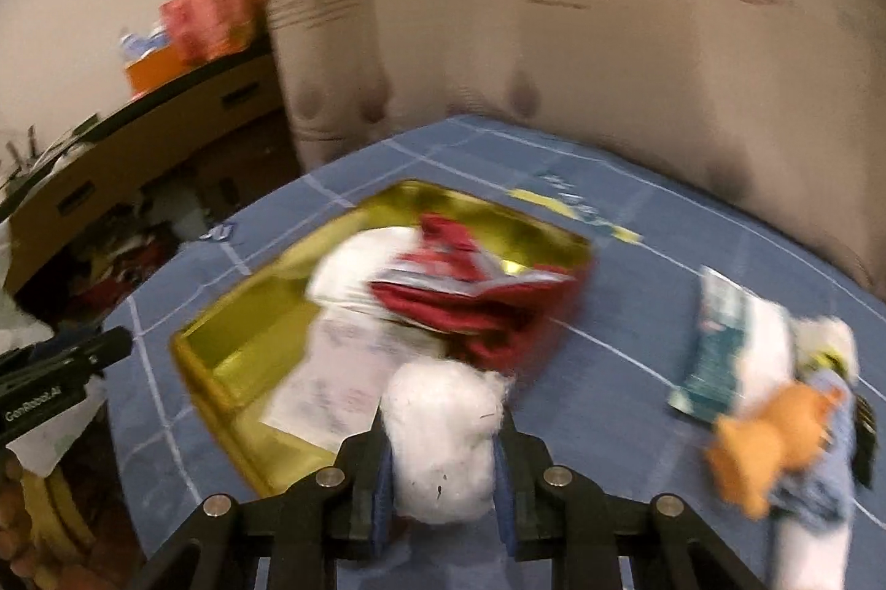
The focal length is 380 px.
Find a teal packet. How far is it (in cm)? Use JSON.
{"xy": [716, 352], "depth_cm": 18.8}
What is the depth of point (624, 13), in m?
0.270
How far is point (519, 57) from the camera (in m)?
0.416
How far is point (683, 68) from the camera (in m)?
0.273
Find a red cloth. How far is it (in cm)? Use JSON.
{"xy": [482, 297], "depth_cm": 19.3}
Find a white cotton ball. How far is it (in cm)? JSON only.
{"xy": [443, 444], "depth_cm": 8.9}
